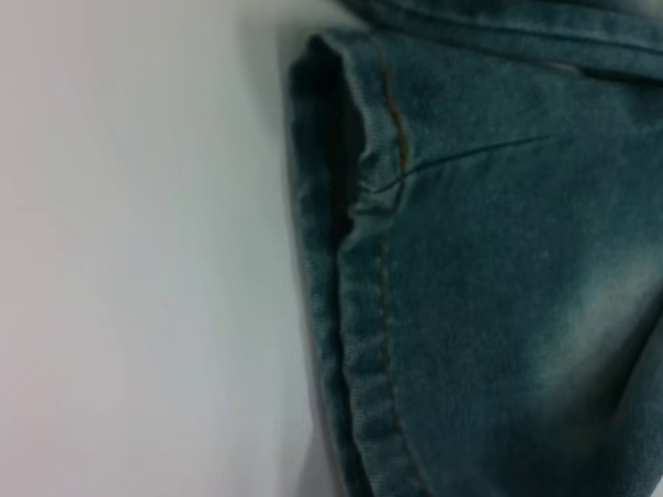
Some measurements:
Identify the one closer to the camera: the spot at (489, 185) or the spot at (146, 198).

The spot at (146, 198).

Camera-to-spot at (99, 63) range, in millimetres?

About 141 mm.

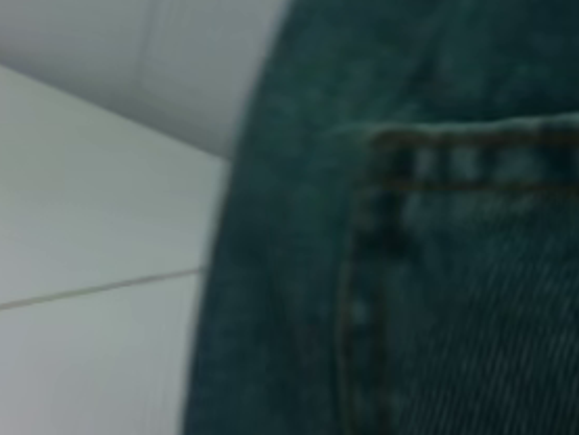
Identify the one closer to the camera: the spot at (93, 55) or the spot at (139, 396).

The spot at (139, 396).

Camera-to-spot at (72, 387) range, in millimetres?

About 444 mm.

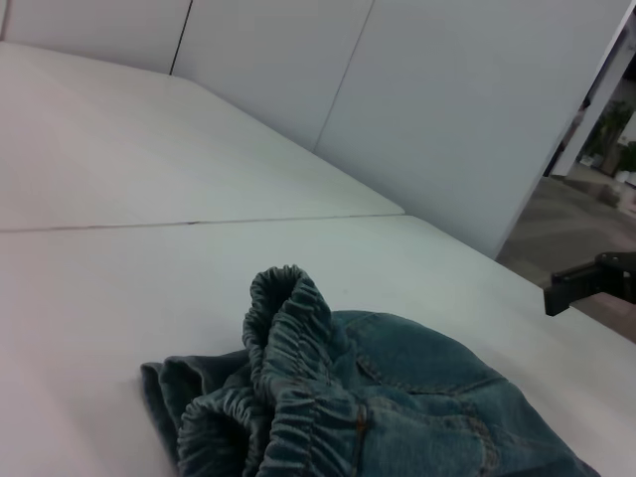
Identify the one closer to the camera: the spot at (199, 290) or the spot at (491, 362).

The spot at (199, 290).

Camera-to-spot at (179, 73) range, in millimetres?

About 1313 mm.

